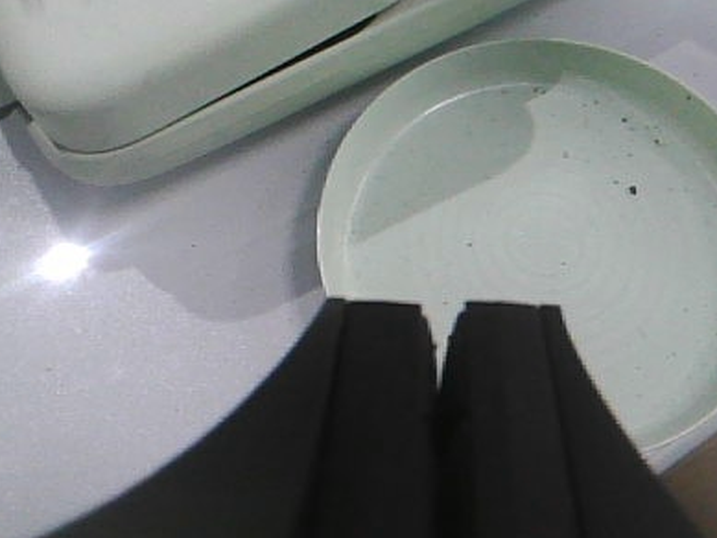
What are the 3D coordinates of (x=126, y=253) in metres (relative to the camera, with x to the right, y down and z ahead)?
(-0.094, -0.007, 0.383)

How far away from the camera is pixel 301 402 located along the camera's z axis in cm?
9.2

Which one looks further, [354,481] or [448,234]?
[448,234]

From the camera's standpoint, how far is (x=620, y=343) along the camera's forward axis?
0.35 metres

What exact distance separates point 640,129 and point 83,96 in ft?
0.75

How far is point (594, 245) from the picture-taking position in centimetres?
36.5

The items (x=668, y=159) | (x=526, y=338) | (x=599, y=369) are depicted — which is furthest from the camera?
(x=668, y=159)

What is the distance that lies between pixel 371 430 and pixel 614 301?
0.28 meters

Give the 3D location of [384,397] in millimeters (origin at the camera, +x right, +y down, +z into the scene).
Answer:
(3, 13, 96)

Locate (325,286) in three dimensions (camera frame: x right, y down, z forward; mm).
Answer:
(-12, 6, 346)

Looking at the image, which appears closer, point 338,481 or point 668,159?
point 338,481

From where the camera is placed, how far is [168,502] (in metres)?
0.08

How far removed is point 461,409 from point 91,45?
25.4 cm

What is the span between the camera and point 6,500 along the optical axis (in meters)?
0.35

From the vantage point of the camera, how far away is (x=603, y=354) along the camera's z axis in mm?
348

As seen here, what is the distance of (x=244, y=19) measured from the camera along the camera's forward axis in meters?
0.31

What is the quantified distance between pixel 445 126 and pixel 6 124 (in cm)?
19.3

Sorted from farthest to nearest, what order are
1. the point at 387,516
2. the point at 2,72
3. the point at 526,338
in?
the point at 2,72 → the point at 526,338 → the point at 387,516

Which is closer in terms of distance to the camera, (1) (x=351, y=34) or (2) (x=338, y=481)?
(2) (x=338, y=481)

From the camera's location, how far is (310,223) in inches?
15.08

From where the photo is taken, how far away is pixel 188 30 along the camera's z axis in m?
0.31

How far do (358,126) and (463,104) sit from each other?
0.171 feet

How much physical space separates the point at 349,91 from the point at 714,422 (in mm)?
206
